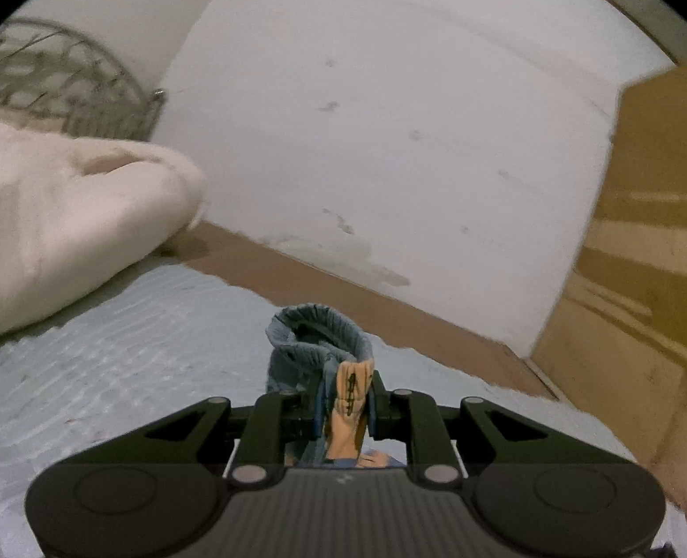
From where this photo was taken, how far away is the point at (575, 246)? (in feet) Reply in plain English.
The depth of the point at (575, 246) is 4.4 feet.

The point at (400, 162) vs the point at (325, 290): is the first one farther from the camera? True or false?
true

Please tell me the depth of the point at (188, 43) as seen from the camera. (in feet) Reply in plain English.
The z-distance from the camera to the point at (188, 43) is 4.4 feet.

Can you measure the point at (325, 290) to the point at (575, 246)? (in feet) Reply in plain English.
A straight line from the point at (325, 290) to the point at (575, 246) would be 4.1 feet long.

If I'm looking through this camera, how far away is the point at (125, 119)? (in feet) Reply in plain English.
The point at (125, 119) is at a depth of 4.0 feet.

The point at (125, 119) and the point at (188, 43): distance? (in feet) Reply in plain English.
The point at (125, 119) and the point at (188, 43) are 1.9 feet apart.

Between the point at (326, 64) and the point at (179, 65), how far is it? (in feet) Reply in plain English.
The estimated distance from the point at (326, 64) to the point at (179, 65) is 2.7 feet.

